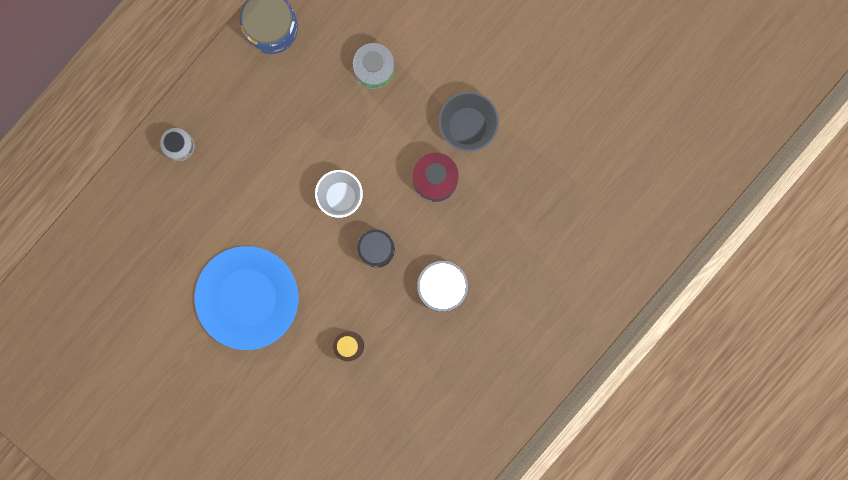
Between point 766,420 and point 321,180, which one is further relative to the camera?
point 766,420

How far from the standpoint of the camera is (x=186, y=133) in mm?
4314

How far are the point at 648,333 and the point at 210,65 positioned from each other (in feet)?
2.53

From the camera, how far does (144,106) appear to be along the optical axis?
513.3 centimetres

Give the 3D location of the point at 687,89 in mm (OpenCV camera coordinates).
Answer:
(394, -225, 4386)

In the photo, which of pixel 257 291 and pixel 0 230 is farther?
pixel 0 230

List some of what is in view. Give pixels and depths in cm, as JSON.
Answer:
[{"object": "jar", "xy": [269, 25], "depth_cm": 424.5}, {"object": "can", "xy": [376, 248], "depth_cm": 424.4}]

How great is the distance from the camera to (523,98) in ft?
14.39

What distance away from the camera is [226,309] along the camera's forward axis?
4.37 m

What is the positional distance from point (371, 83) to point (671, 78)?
1.494 ft

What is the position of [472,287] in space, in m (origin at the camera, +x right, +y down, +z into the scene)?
(0.072, 0.071, 4.377)

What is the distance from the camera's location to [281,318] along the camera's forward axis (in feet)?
14.32

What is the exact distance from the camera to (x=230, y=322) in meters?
4.37

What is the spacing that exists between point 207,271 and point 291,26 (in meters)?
0.39

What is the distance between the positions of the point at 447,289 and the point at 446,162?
0.19 metres

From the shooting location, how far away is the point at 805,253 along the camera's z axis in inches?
201.81

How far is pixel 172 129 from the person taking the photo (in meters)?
4.31

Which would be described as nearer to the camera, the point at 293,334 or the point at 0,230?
the point at 293,334
